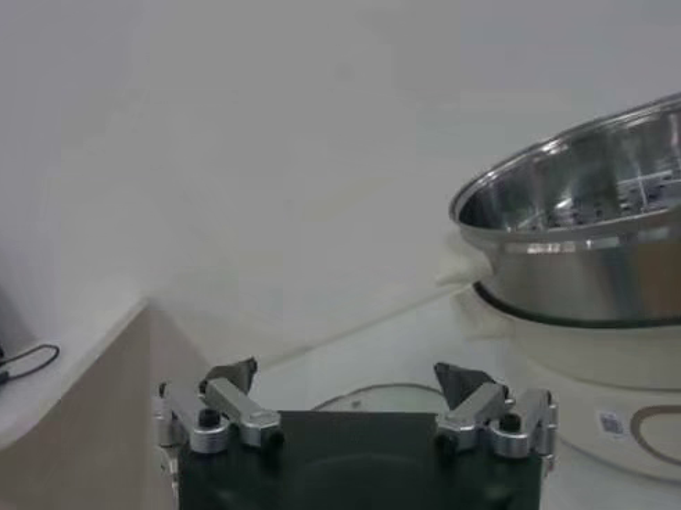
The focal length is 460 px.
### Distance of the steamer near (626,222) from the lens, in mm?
About 273 millimeters.

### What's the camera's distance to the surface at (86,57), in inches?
About 25.9 inches.

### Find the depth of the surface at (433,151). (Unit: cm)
About 70.0 centimeters.

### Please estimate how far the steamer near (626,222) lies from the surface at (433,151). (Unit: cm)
About 45.0 centimeters.

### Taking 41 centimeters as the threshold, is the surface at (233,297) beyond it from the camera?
Yes.

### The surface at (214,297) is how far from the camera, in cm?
About 76.1 centimeters.

